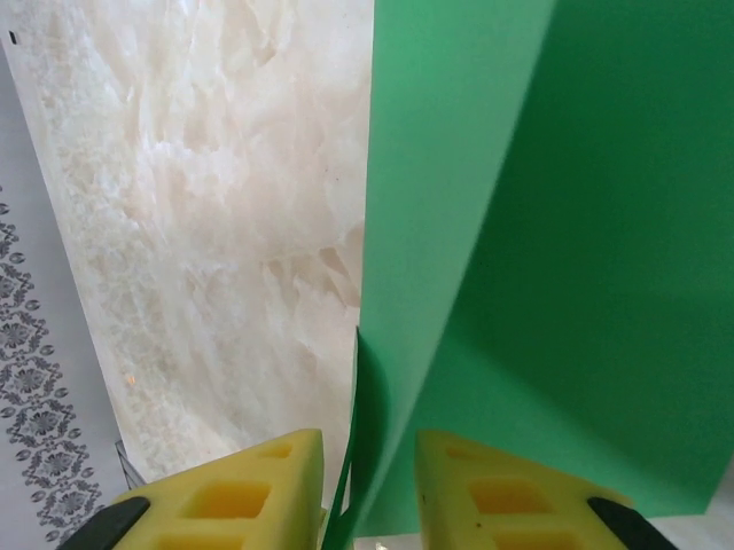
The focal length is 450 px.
Query: Need to know the nearer one: pixel (x=666, y=462) or pixel (x=33, y=165).
[A] pixel (x=33, y=165)
[B] pixel (x=666, y=462)
Result: [B]
Query: closest to cam between pixel (x=520, y=233) and pixel (x=7, y=180)?
[A] pixel (x=7, y=180)
[B] pixel (x=520, y=233)
Result: [B]
Query: Tell me the distance between the camera and pixel (x=256, y=290).
[A] 11 centimeters
[B] 6 centimeters
[C] 34 centimeters
[D] 19 centimeters
Result: [D]
Query: What is the depth value of pixel (x=56, y=311)?
[A] 54 centimeters
[B] 95 centimeters
Result: [A]
Query: distance from camera to pixel (x=646, y=189)?
[A] 8 centimeters
[B] 15 centimeters
Result: [A]
